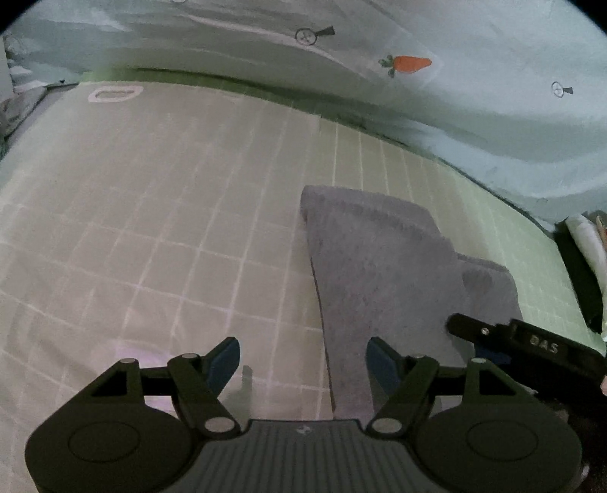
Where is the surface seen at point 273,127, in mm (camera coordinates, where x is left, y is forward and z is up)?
(38, 311, 182)

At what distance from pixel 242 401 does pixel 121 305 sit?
4.23 inches

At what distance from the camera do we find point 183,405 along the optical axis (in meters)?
0.066

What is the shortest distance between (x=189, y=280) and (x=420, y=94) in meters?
0.355

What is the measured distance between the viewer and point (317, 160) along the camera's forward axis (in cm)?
30.4

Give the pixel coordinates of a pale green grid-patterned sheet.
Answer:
[159, 212]

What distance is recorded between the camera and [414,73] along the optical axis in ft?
0.873

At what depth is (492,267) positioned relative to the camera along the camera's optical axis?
0.305 m

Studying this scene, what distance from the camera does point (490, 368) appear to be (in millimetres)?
77

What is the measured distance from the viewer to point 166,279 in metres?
0.188

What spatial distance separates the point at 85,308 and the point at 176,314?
2.90 inches

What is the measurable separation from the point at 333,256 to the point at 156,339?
15.0 cm

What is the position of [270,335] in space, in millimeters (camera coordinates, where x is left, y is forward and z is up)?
(24, 192, -42)

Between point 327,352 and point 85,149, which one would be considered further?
point 85,149

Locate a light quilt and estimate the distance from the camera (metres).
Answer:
(474,99), 0.275 metres

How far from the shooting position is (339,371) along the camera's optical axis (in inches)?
7.37

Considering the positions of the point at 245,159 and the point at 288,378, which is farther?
the point at 245,159

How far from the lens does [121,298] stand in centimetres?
16.9

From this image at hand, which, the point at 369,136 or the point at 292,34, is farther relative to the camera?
the point at 369,136

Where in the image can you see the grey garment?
(383,277)
